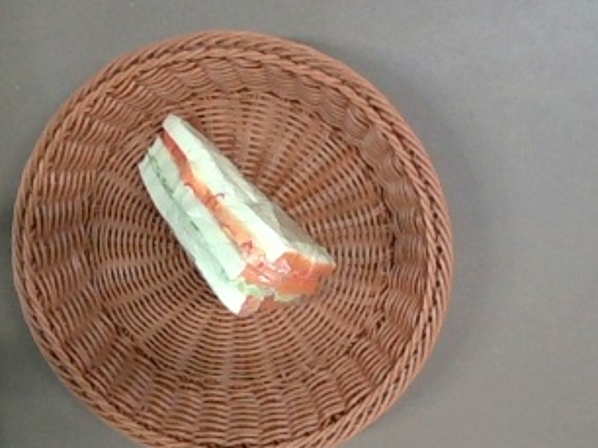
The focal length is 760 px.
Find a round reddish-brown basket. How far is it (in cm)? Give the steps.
Position in the image: (69, 310)
Edges: (76, 91), (389, 405)
Span in pixels = √((389 - 76)² + (405 - 91)²) = 443 px
Physical span ≈ 29.3 cm
Distance = focal length × physical span / span in pixels = 760 × 29.3 / 443 = 50.3 cm
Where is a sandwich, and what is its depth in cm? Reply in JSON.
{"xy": [229, 218], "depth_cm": 45.3}
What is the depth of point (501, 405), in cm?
56.0
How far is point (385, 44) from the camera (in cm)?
52.0
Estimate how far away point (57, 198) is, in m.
0.515
